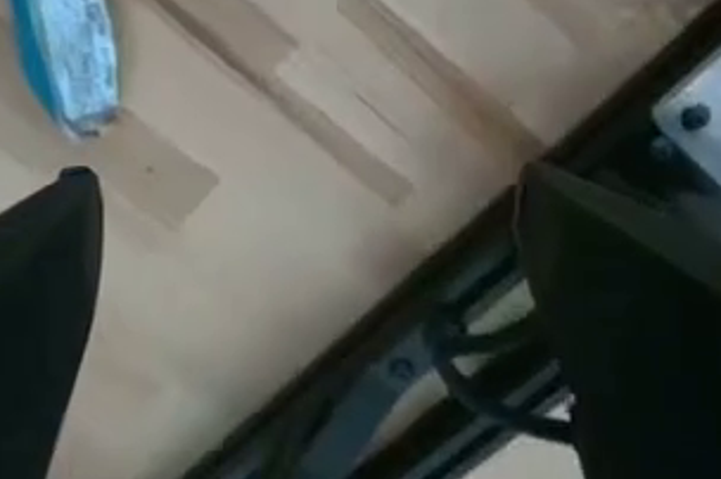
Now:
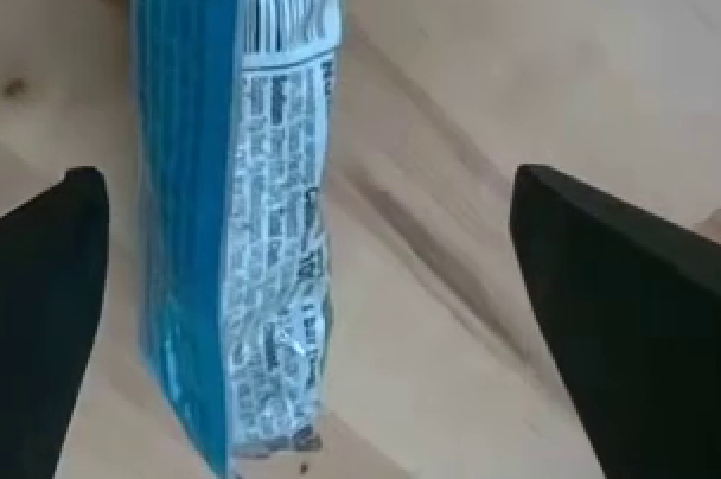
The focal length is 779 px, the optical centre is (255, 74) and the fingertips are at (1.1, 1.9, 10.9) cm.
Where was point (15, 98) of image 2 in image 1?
out of view
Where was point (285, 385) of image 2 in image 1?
[94, 84]
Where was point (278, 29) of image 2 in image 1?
out of view
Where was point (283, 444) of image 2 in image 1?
[97, 118]
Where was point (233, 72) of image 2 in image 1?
out of view
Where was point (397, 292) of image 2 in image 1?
[174, 48]
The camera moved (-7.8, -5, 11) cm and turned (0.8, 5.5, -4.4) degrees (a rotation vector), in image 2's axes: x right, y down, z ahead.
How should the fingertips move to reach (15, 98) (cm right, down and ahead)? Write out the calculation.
Same point in image 1: out of view, so can't triangulate
Depth ≈ 12.9 cm
Right of the camera = (x − centre x) × depth ÷ focal length = (15 − 255) × 12.9 ÷ 779 = -4.0 cm
Down from the camera = (y − centre y) × depth ÷ focal length = (98 − 74) × 12.9 ÷ 779 = 0.4 cm
Offset = (right, down, depth) − fingertips = (-4.0, 0.4, 12.9) − (1.1, 1.9, 10.9) = (-5.1, -1.5, 2.0) cm
Between the fingers? no
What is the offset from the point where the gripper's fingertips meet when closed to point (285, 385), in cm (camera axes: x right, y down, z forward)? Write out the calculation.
Same point in image 1: (94, 84)
Lens distortion: small
Corrected for the turn = (94, 84) rotated by (-0.8, -5.5, 4.4) degrees = (14, 80)
Shift in y = 80 − 385 = -305 px
Pixels from centre = 80 − 74 = 6 px
Depth = (focal length × move down − pixels from centre × move ahead) ÷ shift = (779 × (-5) − 6 × 11) ÷ (-305) = (-3895 − 66) ÷ (-305) = -3961 ÷ (-305) = 13.0 cm
Right of the camera = (x − centre x) × depth ÷ focal length = (285 − 255) × 13.0 ÷ 779 = 0.5 cm
Down from the camera = (y − centre y) × depth ÷ focal length = (385 − 74) × 13.0 ÷ 779 = 5.2 cm
Offset = (right, down, depth) − fingertips = (0.5, 5.2, 13.0) − (1.1, 1.9, 10.9) = (-0.6, 3.3, 2.1) cm
Between the fingers? no
